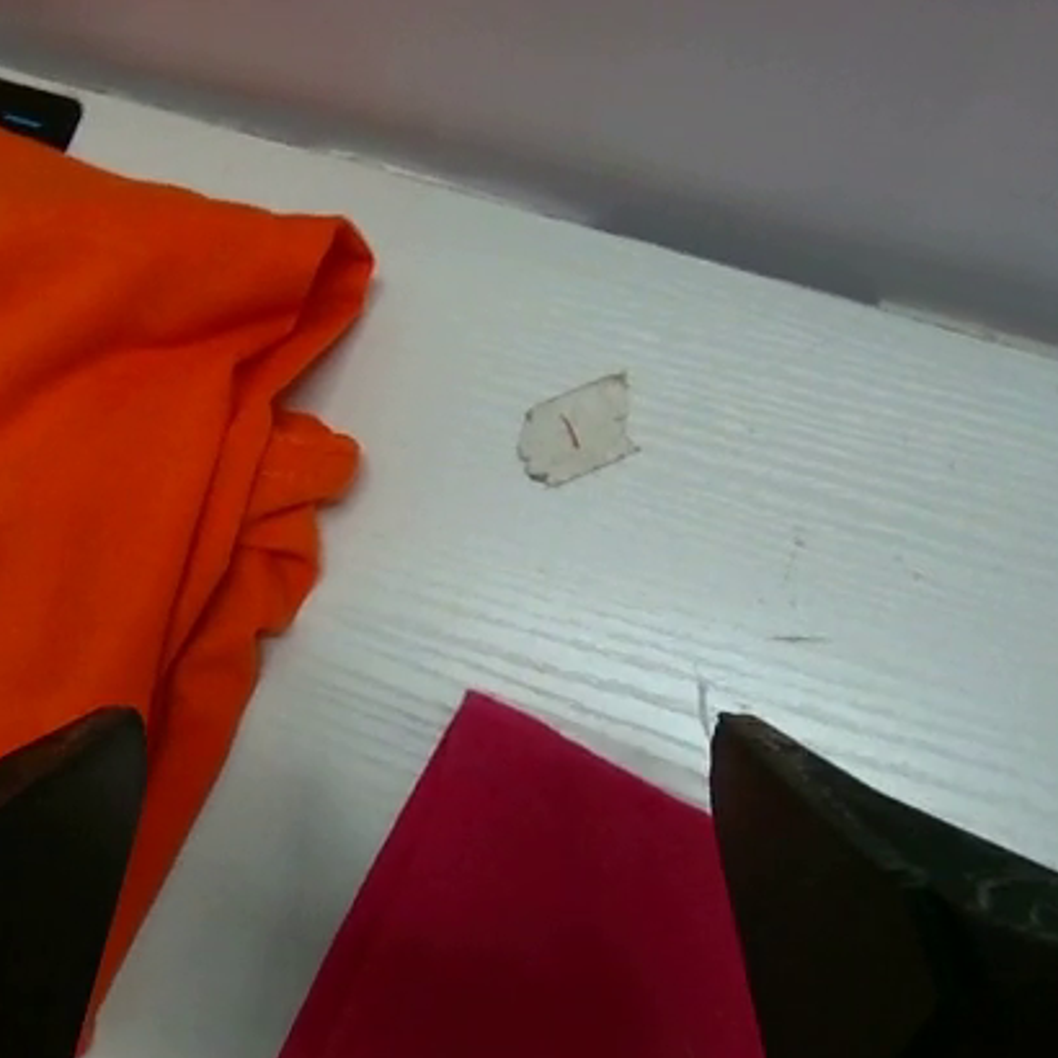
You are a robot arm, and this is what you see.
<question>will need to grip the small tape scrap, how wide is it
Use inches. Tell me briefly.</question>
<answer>Probably around 1.1 in.</answer>
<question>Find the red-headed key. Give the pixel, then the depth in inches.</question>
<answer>The camera can't see the red-headed key from here.</answer>
